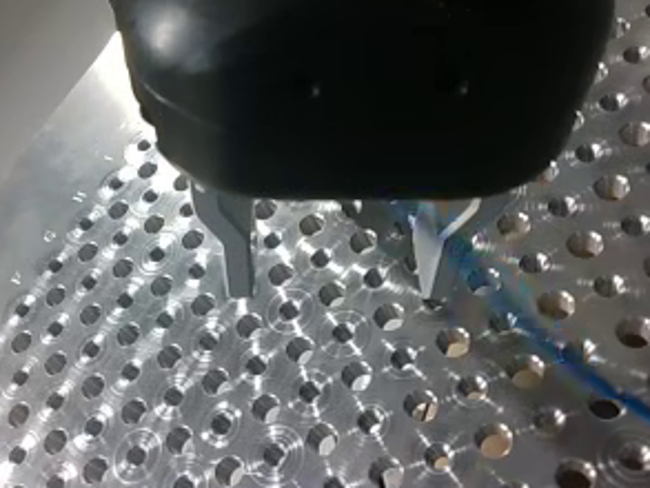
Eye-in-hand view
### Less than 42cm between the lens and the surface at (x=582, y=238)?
yes

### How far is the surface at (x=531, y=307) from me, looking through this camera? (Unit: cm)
18.5

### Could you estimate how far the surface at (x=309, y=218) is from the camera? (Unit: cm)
22.6

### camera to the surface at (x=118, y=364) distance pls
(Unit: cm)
21.9

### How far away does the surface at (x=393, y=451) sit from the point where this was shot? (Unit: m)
0.177

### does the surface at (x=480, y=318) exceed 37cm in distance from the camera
no

